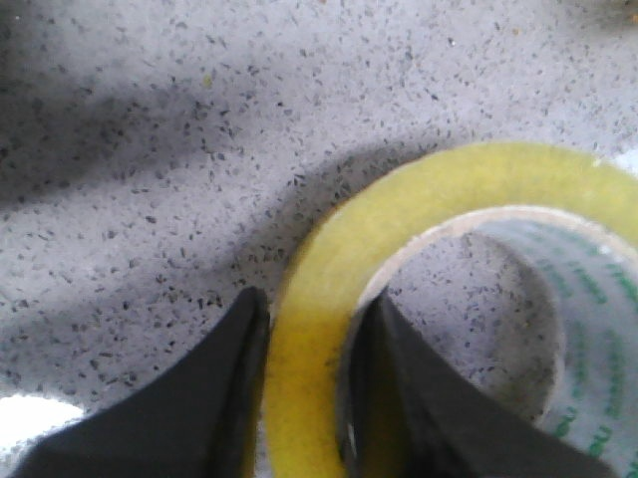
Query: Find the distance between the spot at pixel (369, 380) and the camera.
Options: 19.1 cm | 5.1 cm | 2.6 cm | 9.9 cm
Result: 9.9 cm
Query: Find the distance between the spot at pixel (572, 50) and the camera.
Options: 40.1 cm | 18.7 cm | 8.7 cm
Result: 18.7 cm
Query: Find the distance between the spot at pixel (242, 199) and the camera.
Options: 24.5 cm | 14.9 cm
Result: 14.9 cm
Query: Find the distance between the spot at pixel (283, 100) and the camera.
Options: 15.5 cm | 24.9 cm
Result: 15.5 cm
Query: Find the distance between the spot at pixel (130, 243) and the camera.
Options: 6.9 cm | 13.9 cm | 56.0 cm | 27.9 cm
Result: 13.9 cm
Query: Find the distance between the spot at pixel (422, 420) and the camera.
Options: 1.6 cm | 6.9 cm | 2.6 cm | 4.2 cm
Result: 6.9 cm
